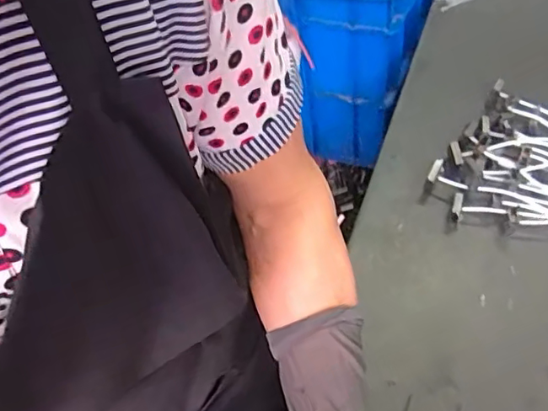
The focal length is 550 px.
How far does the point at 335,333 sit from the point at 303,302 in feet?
0.112

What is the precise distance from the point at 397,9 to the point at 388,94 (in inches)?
5.52

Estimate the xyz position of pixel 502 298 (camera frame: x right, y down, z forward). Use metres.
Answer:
(0.274, 0.112, 0.621)

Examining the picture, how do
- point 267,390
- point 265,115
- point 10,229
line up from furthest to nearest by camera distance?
point 267,390 → point 265,115 → point 10,229

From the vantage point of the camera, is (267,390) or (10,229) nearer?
(10,229)

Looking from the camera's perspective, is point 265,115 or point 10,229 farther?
point 265,115

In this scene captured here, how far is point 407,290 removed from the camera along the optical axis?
24.79 inches

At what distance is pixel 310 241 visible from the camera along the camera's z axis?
416mm

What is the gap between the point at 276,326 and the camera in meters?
0.423

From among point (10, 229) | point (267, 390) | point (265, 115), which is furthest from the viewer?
point (267, 390)

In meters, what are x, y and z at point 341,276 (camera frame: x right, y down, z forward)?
(0.055, 0.057, 0.421)

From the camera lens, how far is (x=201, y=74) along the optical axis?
0.284 metres

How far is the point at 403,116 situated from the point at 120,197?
61.7 centimetres

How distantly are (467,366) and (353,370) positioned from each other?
0.783ft

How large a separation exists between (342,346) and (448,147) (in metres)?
0.431

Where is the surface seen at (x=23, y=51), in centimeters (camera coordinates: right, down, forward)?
(-8.5, -5.2, 20.6)

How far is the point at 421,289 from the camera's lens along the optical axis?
2.072 feet

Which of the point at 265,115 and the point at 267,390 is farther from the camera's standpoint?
the point at 267,390

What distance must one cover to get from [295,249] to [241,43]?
168 mm

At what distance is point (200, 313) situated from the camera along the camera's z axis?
32.5 centimetres

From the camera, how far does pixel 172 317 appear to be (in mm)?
311

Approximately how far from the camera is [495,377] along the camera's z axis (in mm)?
562

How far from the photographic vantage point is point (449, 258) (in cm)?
65.3
